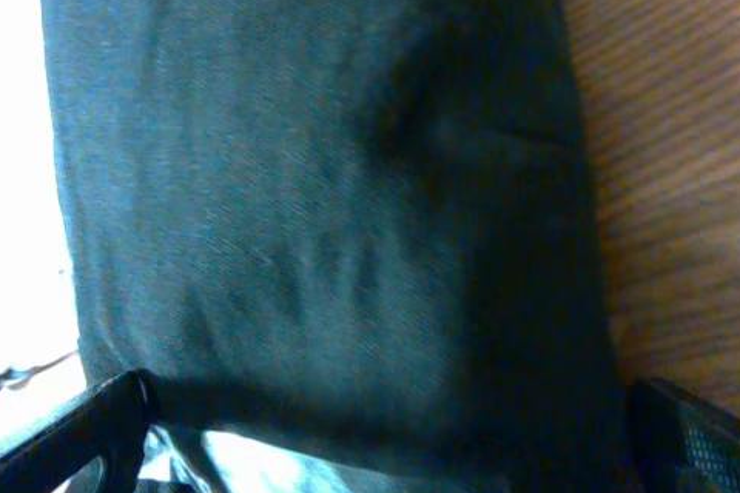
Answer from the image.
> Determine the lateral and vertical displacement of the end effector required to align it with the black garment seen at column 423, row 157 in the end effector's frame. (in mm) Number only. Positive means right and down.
[5, -41]
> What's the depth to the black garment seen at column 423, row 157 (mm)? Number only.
97
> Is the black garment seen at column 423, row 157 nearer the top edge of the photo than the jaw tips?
yes
